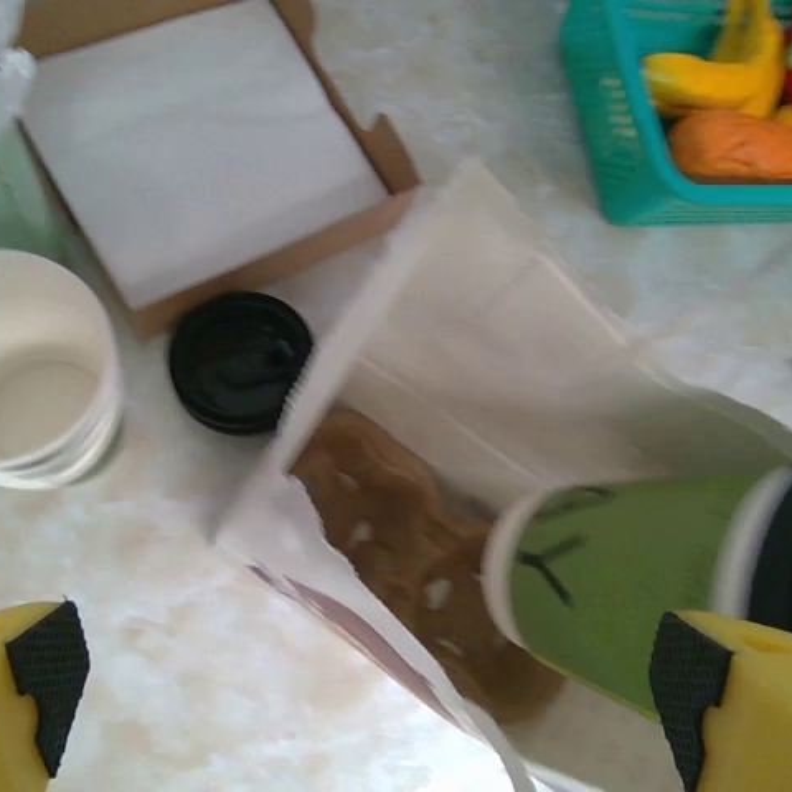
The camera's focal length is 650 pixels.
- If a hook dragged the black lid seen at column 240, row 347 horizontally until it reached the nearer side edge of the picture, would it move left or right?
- left
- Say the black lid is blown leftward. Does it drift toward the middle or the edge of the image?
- the edge
